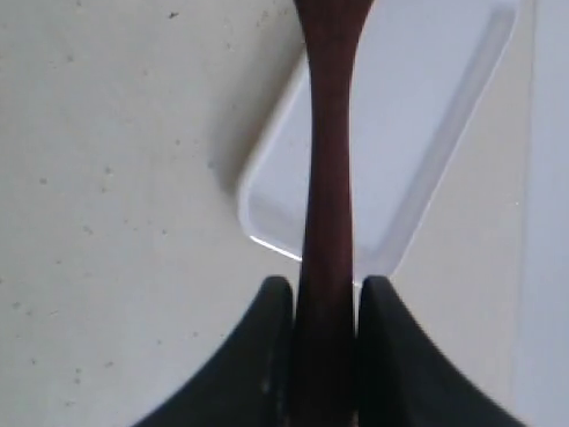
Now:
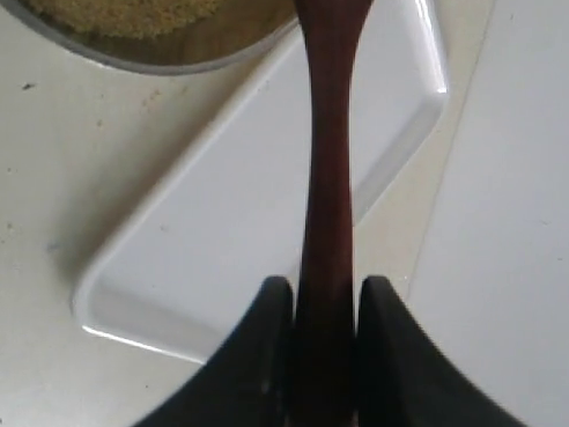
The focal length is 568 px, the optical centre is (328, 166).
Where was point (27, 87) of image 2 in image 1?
[172, 16]
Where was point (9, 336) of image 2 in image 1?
[194, 246]
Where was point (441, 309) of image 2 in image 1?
[562, 226]
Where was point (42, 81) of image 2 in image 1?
[180, 9]
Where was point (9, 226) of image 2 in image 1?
[178, 143]
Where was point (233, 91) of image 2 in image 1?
hidden
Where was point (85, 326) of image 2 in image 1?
[251, 236]
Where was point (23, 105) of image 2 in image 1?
[170, 32]
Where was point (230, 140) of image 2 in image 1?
hidden
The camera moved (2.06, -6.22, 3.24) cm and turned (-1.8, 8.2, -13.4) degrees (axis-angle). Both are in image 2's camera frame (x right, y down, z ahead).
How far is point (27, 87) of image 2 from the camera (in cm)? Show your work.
Match in image 1: (172, 16)
Lens distortion: small
Without the rotation = (172, 16) rotated by (1.8, -8.2, 13.4) degrees = (124, -55)
Parallax in y = -55 − 87 = -142 px
Pixels from centre = -55 − 166 = -221 px
Depth = (focal length × move down − pixels from centre × move ahead) / parallax = (568 × (-6.22) − (-221) × 3.24) / (-142) = (-3532.96 − (-716.04)) / (-142) = -2816.92 / (-142) = 19.8 cm
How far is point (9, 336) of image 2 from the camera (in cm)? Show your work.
Match in image 1: (194, 246)
Lens distortion: small
Without the rotation = (194, 246) rotated by (1.8, -8.2, 13.4) degrees = (92, 187)
Parallax in y = 187 − 336 = -149 px
Pixels from centre = 187 − 166 = 21 px
Depth = (focal length × move down − pixels from centre × move ahead) / parallax = (568 × (-6.22) − 21 × 3.24) / (-149) = (-3532.96 − 68.04) / (-149) = -3601 / (-149) = 24.2 cm
